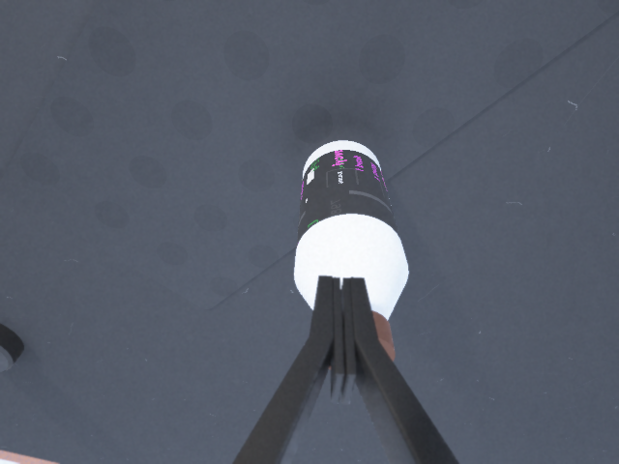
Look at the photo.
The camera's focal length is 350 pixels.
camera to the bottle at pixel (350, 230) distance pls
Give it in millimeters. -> The depth is 162 millimeters.
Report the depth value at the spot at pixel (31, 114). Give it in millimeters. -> 239 millimeters from the camera.
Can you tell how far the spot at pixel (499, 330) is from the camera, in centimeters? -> Approximately 37.1 centimeters.
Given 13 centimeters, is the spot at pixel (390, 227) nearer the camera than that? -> No
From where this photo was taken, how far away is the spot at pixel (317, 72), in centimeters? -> Around 21.5 centimeters.
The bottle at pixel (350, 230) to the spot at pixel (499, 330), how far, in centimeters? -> That's roughly 29.7 centimeters.
